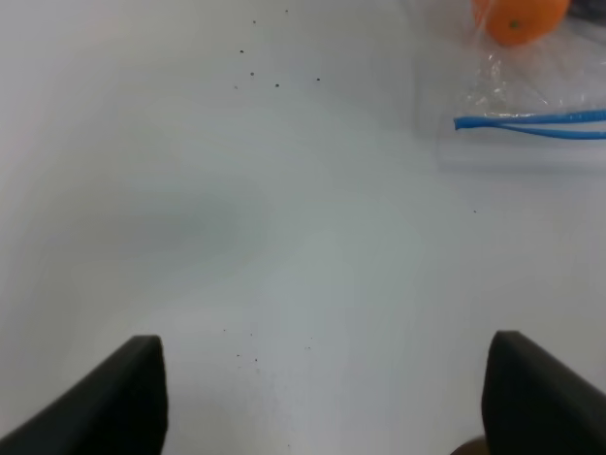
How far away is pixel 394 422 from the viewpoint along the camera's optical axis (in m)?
0.344

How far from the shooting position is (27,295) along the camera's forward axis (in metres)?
0.384

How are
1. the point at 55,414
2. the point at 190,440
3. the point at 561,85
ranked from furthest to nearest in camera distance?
the point at 561,85 → the point at 190,440 → the point at 55,414

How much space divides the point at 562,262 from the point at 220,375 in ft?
0.794

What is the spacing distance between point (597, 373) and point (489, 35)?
0.304 metres

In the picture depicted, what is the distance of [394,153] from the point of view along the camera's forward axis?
0.456 m

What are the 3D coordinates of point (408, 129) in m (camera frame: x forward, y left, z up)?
(0.469, -0.084, 0.078)

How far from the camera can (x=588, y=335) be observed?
37.2cm

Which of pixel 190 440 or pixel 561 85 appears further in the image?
pixel 561 85

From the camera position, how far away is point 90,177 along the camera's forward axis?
0.433 meters

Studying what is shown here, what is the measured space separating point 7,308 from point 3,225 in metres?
0.065

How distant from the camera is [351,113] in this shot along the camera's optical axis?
0.473 m

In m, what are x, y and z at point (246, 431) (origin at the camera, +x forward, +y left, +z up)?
(0.339, 0.032, -0.117)

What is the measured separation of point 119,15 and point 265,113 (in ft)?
0.536

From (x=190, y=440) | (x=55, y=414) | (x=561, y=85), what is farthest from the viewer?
(x=561, y=85)

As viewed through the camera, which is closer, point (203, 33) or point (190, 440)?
point (190, 440)

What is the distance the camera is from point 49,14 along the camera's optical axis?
1.680ft

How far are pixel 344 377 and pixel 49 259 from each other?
21.1 cm

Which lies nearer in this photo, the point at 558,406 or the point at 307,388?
the point at 558,406

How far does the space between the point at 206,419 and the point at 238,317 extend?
6.5 cm

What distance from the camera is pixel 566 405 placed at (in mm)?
90

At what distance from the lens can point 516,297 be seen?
38.8 cm

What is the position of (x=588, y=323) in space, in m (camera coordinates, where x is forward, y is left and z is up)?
(0.377, -0.182, -0.061)
